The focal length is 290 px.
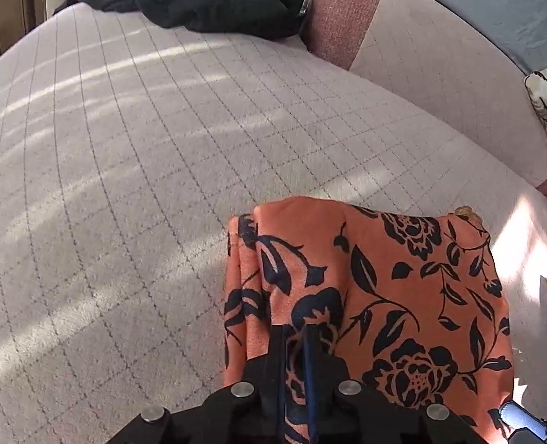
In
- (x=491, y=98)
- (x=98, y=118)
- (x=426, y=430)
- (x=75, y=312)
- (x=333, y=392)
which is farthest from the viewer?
(x=491, y=98)

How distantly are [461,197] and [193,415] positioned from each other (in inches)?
15.95

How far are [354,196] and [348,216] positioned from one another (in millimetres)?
92

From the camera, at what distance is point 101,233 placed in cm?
17.6

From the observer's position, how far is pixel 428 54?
416 millimetres

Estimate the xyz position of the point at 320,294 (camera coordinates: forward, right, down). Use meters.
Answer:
(0.139, 0.024, 0.036)

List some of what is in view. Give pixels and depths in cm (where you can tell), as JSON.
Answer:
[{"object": "pink bolster", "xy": [345, 12]}, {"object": "pale quilted seat", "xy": [80, 171], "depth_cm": 19.6}]

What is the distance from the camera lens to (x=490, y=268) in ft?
0.676

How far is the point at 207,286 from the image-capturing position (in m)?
0.180

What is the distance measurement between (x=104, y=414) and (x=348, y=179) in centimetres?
28.0

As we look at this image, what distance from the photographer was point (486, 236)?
22.0cm

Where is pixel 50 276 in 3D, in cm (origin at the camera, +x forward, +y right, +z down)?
(14.8, -15.1, 3.1)

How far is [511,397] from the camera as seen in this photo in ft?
0.460

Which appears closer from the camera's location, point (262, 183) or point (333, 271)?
point (333, 271)

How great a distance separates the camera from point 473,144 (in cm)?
48.7

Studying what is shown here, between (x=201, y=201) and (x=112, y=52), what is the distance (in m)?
0.285

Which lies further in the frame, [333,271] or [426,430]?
[333,271]

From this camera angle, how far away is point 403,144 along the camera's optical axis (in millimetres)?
354
